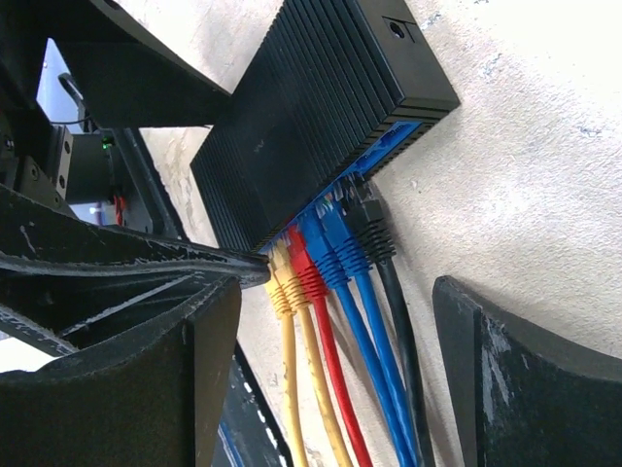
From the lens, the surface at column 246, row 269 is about 17.5 cm away.
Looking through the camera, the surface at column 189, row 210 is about 32.0 cm away.
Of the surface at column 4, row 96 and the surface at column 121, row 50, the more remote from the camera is the surface at column 121, row 50.
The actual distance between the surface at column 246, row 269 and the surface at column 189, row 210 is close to 16.2 cm.
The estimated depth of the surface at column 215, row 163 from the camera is 21.7 cm.
